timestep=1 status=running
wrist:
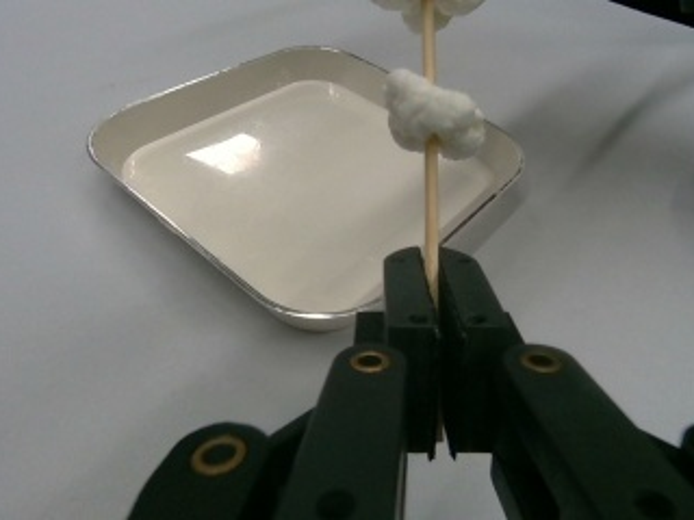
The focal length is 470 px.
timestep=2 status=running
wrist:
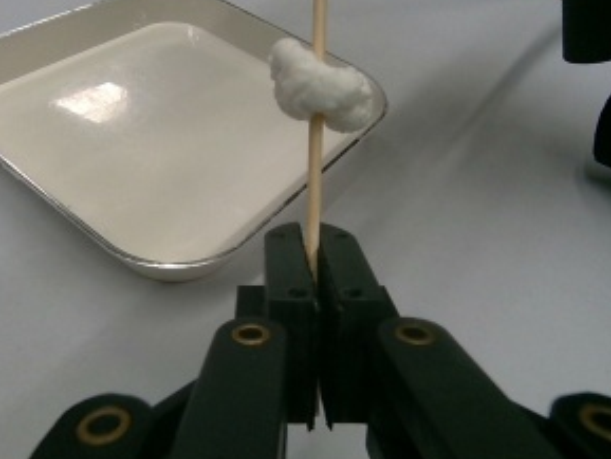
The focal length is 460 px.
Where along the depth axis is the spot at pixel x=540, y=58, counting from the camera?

31 cm

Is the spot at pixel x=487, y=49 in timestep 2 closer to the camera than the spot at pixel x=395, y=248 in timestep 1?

No

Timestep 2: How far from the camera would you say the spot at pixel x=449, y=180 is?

21 cm

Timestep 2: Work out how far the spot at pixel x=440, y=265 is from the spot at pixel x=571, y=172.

10 cm

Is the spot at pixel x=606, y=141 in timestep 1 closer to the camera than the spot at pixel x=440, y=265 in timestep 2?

No

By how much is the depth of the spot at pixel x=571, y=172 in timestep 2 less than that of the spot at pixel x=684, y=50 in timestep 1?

13 cm

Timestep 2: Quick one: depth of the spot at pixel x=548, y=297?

18 cm

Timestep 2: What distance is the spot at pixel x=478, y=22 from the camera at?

34 cm

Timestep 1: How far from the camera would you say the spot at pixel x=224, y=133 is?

24 cm

